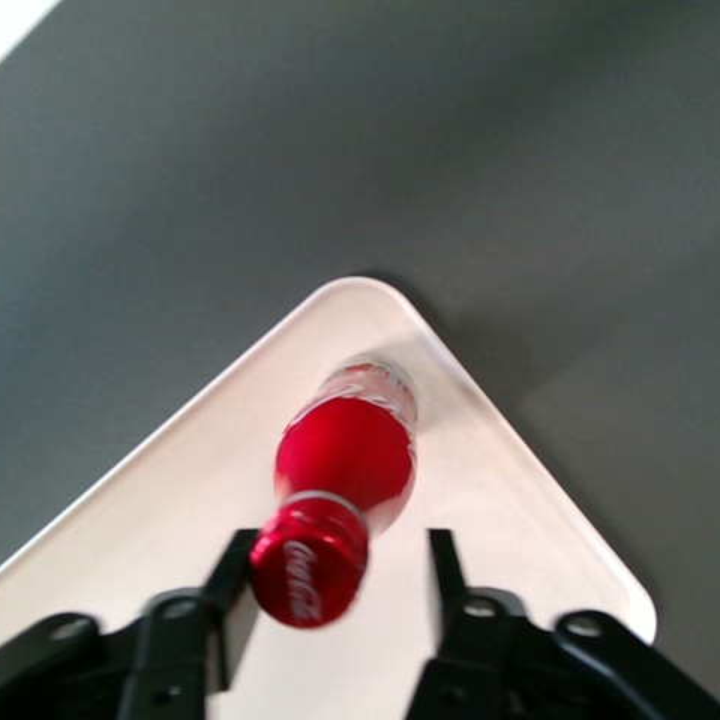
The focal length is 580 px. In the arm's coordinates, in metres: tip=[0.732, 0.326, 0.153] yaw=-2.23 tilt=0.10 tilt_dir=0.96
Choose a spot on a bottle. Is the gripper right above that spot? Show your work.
Bottle: pixel (347, 452)
Spot straight below the gripper: (336, 559)
Offset right in the image ≈ 0.000 m
Offset up in the image ≈ 0.023 m
Image right, in the arm's axes = (cos(yaw), sin(yaw)) = (cos(-2.23), sin(-2.23)) = (-0.612, -0.790)
Image up, in the arm's axes = (-sin(yaw), cos(yaw)) = (0.790, -0.612)
Move = offset right · image right + offset up · image up = 0.000 · (-0.612, -0.790) + 0.023 · (0.790, -0.612) = (0.018, -0.014) m
Goal = tip + move = (0.732, 0.326) + (0.018, -0.014) = (0.750, 0.312) m
Distance to move = √(0.018² + (-0.014)²) = 0.023 m
Lined up (within 0.02 m)? 0.023 ≥ 0.02, so no
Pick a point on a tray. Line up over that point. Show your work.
Tray: pixel (516, 497)
Spot straight below the gripper: (336, 559)
Offset right in the image ≈ 0.070 m
Offset up in the image ≈ -0.043 m (measured in the arm's xy plane; from this camera angle, the point appears above the landing spot)
Image right, in the arm's axes = (cos(yaw), sin(yaw)) = (cos(-2.23), sin(-2.23)) = (-0.612, -0.790)
Image up, in the arm's axes = (-sin(yaw), cos(yaw)) = (0.790, -0.612)
Move = offset right · image right + offset up · image up = 0.070 · (-0.612, -0.790) + (-0.043) · (0.790, -0.612) = (-0.077, -0.029) m
Goal = tip + move = (0.732, 0.326) + (-0.077, -0.029) = (0.655, 0.297) m
Distance to move = √((-0.077)² + (-0.029)²) = 0.082 m
Lined up to begin with (within 0.02 m)? 0.082 ≥ 0.02, so no
